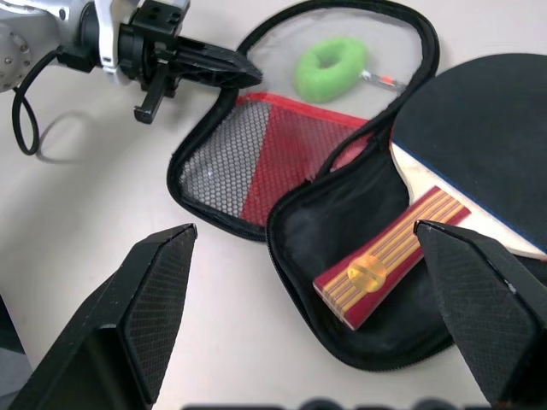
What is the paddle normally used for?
Playing table tennis
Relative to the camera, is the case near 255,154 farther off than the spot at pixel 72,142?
No
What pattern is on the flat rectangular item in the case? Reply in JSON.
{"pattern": "stripes"}
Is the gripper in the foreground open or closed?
The gripper is open.
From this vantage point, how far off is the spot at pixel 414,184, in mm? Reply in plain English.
About 220mm.
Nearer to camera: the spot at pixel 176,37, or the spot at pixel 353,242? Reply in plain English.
The nearer one is the spot at pixel 353,242.
